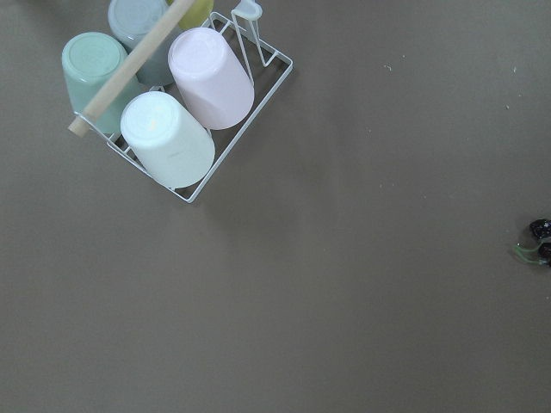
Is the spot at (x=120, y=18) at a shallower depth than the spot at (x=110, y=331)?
Yes.
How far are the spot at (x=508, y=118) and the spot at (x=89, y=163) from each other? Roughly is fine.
538 mm.
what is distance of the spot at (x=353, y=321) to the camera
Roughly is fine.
471 mm.
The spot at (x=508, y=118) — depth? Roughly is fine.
511 mm.
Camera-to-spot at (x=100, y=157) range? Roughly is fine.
510 mm.
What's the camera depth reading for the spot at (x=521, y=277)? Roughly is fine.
476 mm.
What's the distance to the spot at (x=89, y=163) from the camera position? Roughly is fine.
509 mm.
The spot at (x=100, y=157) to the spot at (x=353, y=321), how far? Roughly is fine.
374 mm.
